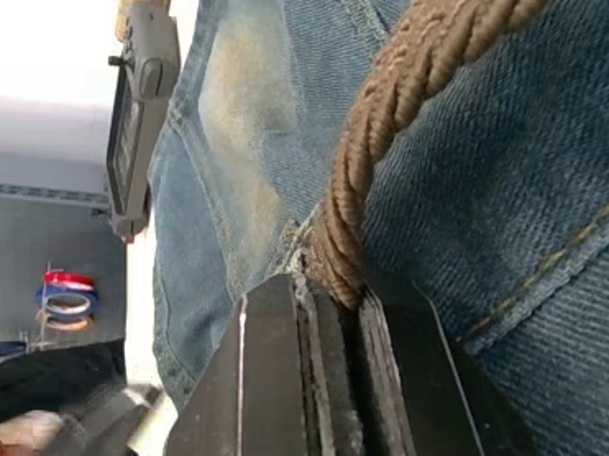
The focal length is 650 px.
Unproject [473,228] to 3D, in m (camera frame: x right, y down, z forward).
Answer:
(0.026, 0.000, 0.100)

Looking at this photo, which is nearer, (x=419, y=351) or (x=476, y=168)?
(x=419, y=351)

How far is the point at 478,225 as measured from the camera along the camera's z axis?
0.10m

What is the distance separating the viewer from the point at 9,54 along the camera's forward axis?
2.711ft

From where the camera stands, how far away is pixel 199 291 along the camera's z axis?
0.30m

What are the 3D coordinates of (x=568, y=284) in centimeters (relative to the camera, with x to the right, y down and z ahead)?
(3.6, 0.8, 8.7)

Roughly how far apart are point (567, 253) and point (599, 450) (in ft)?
0.09

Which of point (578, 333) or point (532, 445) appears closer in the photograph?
point (532, 445)

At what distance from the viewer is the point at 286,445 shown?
0.193 ft

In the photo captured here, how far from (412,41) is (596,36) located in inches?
1.04

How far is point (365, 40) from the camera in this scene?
147 millimetres

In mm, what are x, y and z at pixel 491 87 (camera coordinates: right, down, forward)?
(27, -20, 94)

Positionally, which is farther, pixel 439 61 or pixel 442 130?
pixel 442 130

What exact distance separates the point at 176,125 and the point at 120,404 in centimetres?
23.3

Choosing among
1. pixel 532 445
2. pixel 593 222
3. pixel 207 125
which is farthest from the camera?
pixel 207 125

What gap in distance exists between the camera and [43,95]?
2.861 feet

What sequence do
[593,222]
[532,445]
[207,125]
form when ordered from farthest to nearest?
1. [207,125]
2. [593,222]
3. [532,445]

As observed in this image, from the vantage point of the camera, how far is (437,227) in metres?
0.10

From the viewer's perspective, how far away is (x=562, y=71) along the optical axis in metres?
0.09

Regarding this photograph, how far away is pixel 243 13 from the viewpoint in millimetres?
300

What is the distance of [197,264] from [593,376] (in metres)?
0.24

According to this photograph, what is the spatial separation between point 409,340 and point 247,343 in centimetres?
1.8

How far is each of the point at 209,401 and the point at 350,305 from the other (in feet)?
0.07
